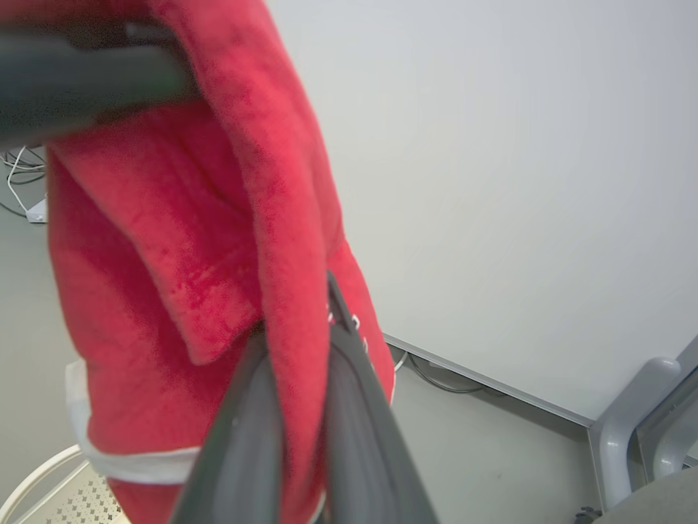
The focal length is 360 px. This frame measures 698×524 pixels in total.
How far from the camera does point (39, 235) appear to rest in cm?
88.1

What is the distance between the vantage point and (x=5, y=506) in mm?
283

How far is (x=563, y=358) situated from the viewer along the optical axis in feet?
1.903

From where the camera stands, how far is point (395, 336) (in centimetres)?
68.7

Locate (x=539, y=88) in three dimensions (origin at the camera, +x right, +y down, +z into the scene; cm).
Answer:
(22.1, -20.3, 43.3)

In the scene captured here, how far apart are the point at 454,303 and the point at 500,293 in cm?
7.2

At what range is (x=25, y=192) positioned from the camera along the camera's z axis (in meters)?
1.036

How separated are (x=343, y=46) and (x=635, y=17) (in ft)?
1.065

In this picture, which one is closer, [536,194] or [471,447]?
[536,194]

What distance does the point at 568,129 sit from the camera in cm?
44.2

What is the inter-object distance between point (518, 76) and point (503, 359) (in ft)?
1.404

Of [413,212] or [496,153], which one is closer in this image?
[496,153]

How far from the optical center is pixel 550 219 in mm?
496

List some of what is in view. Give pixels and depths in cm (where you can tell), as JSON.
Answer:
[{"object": "fleecy red garment", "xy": [171, 241]}, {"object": "basket", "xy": [57, 487], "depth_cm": 32.9}]

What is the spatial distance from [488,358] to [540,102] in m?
0.402

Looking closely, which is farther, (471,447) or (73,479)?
(471,447)

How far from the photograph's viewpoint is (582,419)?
620 millimetres

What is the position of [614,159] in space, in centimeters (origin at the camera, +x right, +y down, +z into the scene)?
(30.9, -12.0, 44.0)
